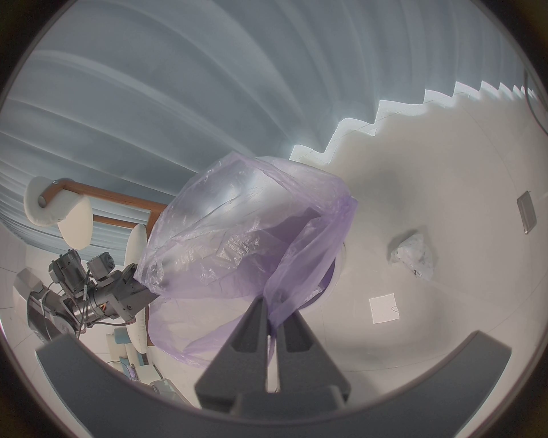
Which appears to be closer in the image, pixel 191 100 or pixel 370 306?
pixel 191 100

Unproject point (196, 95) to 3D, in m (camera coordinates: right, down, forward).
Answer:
(-0.186, -0.301, 0.270)

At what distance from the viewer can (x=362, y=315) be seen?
345 mm

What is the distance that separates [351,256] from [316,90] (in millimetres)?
503

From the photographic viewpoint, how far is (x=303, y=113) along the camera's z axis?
34.7cm

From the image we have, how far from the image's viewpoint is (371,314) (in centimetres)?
33.2

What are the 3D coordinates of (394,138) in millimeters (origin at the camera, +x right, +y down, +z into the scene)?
(422, -285, 392)

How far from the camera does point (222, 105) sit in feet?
1.07

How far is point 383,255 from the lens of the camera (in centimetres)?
35.8

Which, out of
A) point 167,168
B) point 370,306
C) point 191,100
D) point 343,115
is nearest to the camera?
point 191,100

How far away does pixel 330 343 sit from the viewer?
1.204 ft

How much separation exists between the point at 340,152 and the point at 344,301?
513mm

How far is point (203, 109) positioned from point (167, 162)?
0.35 meters

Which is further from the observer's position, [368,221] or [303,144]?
[303,144]

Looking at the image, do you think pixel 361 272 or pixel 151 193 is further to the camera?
pixel 151 193

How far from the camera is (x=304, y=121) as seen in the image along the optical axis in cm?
37.5

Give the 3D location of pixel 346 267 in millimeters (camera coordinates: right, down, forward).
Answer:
(220, 142, 412)

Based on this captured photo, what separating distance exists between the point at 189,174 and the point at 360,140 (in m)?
0.73

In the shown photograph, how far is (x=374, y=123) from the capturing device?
441mm

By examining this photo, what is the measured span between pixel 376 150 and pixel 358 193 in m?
0.18

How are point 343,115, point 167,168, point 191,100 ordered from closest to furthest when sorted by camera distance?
point 191,100
point 343,115
point 167,168

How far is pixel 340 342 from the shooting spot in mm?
352

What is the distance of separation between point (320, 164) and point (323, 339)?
62.2 cm
